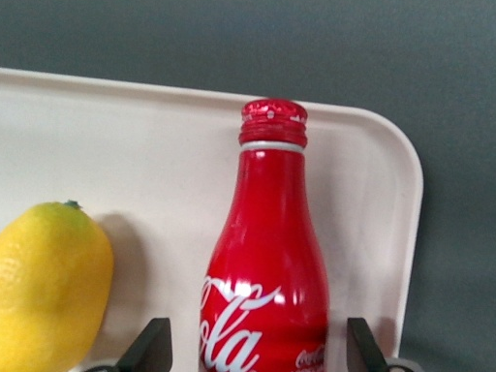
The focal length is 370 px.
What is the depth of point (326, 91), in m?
0.18
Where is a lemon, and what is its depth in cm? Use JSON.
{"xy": [35, 294], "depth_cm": 13.7}
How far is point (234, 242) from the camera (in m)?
0.14
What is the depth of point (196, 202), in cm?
18.8
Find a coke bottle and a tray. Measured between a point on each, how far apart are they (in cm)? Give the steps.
Coke bottle: at (264, 299), depth ≈ 13.1 cm
Tray: at (158, 144), depth ≈ 19.2 cm
Gap in the image plane ≈ 8.6 cm
Depth gap = 19.2 − 13.1 = 6.1 cm
Distance = √(gap in the image plane² + depth gap²) = √(8.6² + 6.1²) = 10.5 cm
